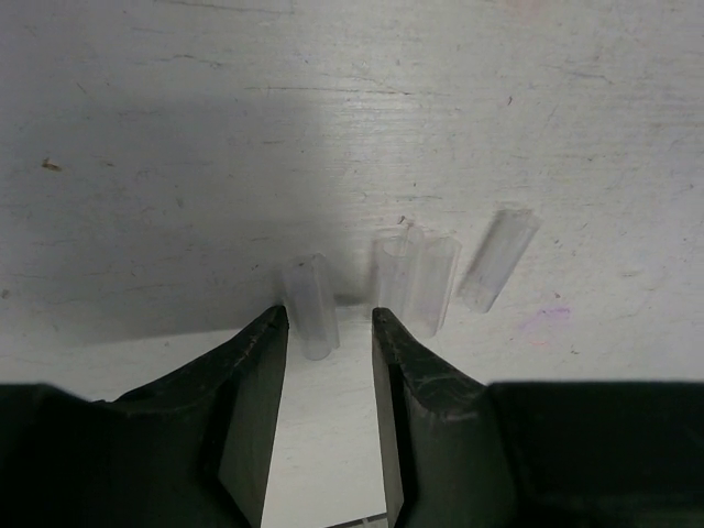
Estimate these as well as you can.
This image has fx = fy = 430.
### How far does the camera sit from the spot at pixel (x=605, y=282), in mm? Digits only.
192

### From where this photo was taken, how far away is the spot at pixel (x=265, y=431), in mm? Digits only.
115

### Is the spot at pixel (x=150, y=103) less than 50 mm from the camera?
no

### How far does the camera sit from the spot at pixel (x=97, y=87), in mm? Digits only.
92

### Along the viewing direction, how far away is the spot at pixel (x=344, y=284), in mm? Digits only.
149

### Calculate the distance from the spot at pixel (x=605, y=282) to the spot at pixel (x=150, y=103). (Unit: mm) Digits only.
192

### how far the spot at pixel (x=97, y=87) from the spot at pixel (x=473, y=80)
(Unit: mm) Digits only.
91

### Looking at this photo, what's the depth of the spot at pixel (x=473, y=80), in mm? Digits only.
114

